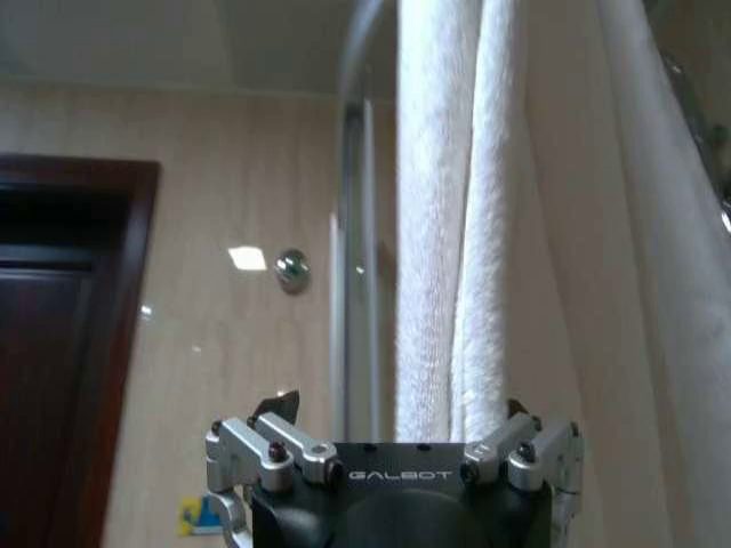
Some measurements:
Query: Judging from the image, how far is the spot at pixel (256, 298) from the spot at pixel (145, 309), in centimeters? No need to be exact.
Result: approximately 29cm
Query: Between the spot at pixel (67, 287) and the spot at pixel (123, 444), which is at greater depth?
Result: the spot at pixel (67, 287)
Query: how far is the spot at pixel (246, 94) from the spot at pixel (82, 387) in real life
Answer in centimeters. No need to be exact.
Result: approximately 77cm
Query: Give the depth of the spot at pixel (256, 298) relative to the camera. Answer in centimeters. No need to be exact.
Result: approximately 101cm
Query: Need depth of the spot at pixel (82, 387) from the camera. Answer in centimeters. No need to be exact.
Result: approximately 95cm
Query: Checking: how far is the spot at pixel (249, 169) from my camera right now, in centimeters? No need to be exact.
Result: approximately 111cm
